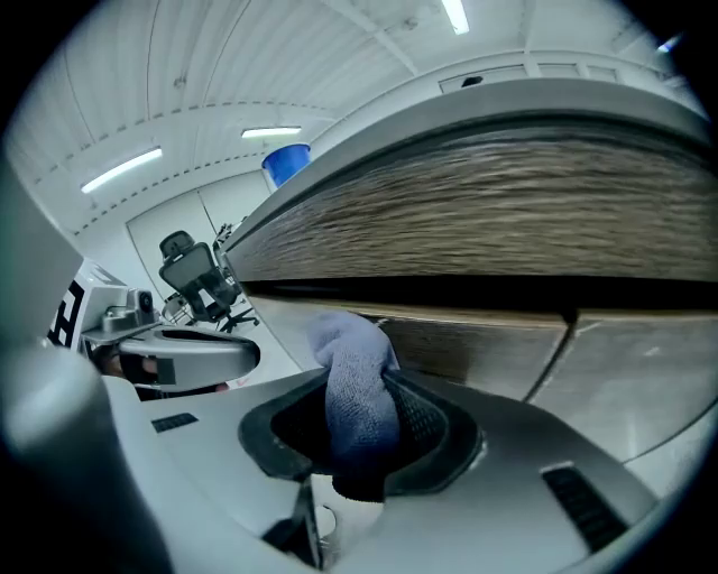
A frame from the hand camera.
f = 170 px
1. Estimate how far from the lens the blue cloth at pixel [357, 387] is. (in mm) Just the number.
73
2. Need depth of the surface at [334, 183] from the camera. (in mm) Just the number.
73
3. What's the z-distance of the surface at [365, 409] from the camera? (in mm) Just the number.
70
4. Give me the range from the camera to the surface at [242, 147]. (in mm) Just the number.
2656
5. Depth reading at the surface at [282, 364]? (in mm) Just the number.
1029
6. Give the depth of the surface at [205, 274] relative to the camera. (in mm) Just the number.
1210
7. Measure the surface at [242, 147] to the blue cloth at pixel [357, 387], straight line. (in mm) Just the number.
4799
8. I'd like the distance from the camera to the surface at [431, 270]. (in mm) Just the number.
71
